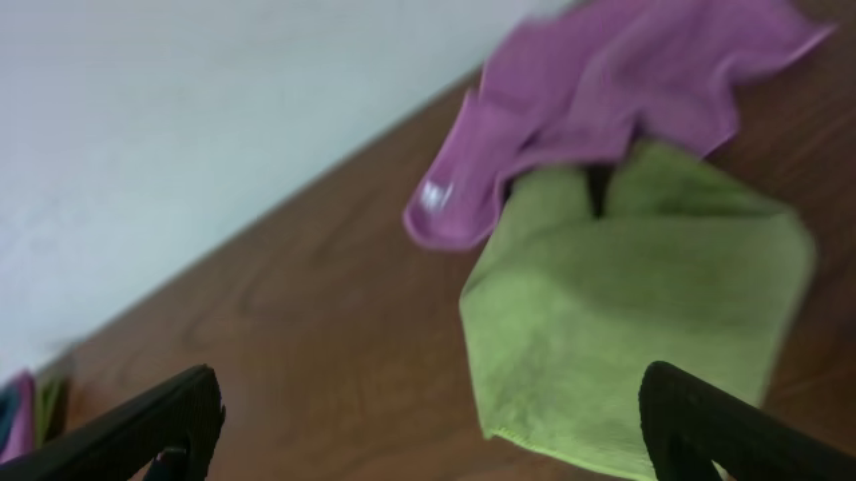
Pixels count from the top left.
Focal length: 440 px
What lateral offset do the fingertips have to make up to be aligned with the purple cloth at <617, 68>? A rough figure will do.
Laterally, the purple cloth at <617, 68> lies away from the gripper tips by 0.12 m to the right.
Along the gripper frame's vertical axis, how far is the purple cloth at <617, 68> from where the gripper points? A rough figure will do.
Measured in the wrist cam image, the purple cloth at <617, 68>'s vertical distance from the end effector's aim line is 0.06 m up.
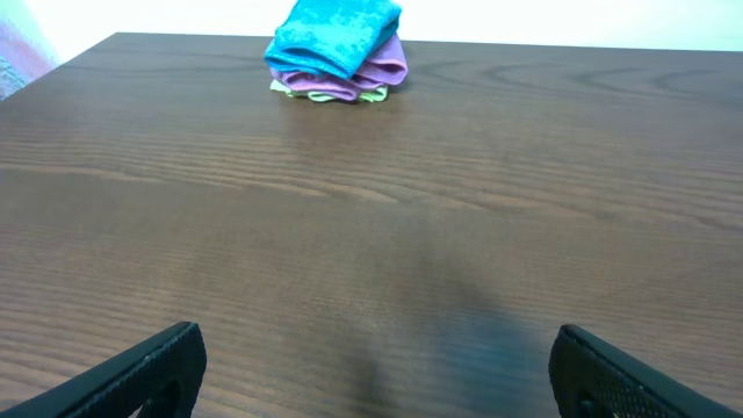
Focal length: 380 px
What lateral offset do the fingertips have to make up to be aligned with the purple cloth at <383, 70>? A rough figure will do.
Laterally, the purple cloth at <383, 70> lies away from the gripper tips by 0.01 m to the right.
Along the gripper frame's vertical axis, how far is the purple cloth at <383, 70> from where the gripper points? A rough figure will do.
Measured in the wrist cam image, the purple cloth at <383, 70>'s vertical distance from the end effector's aim line is 0.03 m up.
